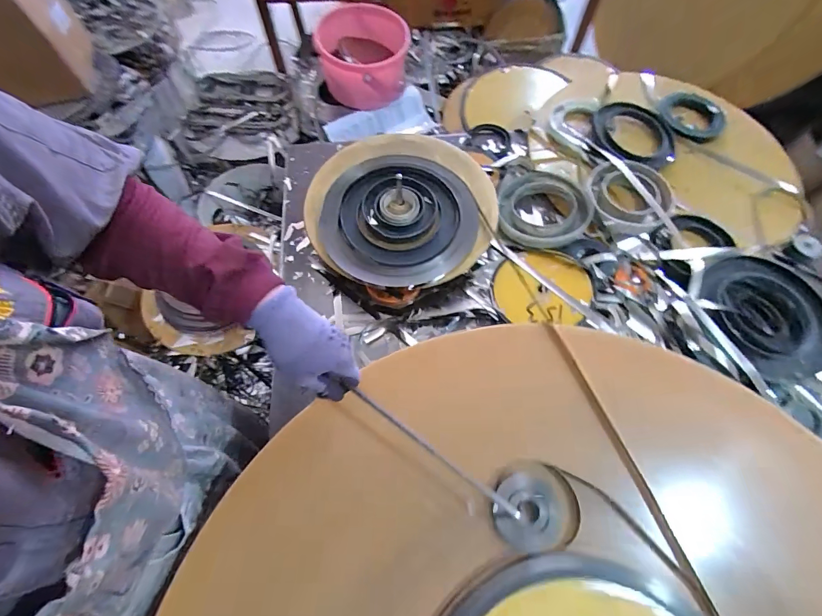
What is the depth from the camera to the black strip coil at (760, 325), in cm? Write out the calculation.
Edge pixels: (718, 258), (821, 370)
True size across the line of sight ≈ 21.5 cm
Size in pixels = √((821 - 718)² + (370 - 258)²) = 152 px
Focal length ≈ 390 px
Depth = focal length · true size / size in pixels = 390 · 21.5 / 152 = 55.2 cm
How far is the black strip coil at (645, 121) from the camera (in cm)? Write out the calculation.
Edge pixels: (591, 117), (674, 151)
True size across the line of sight ≈ 16.3 cm
Size in pixels = √((674 - 591)² + (151 - 117)²) = 90 px
Depth = focal length · true size / size in pixels = 390 · 16.3 / 90 = 70.6 cm
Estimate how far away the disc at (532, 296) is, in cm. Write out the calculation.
Edge pixels: (491, 288), (592, 288)
True size across the line of sight ≈ 15.0 cm
Size in pixels = 592 - 491 = 101 px
Depth = focal length · true size / size in pixels = 390 · 15.0 / 101 = 57.9 cm
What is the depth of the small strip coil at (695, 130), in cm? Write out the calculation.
Edge pixels: (657, 101), (723, 130)
True size across the line of sight ≈ 13.8 cm
Size in pixels = √((723 - 657)² + (130 - 101)²) = 72 px
Depth = focal length · true size / size in pixels = 390 · 13.8 / 72 = 74.8 cm
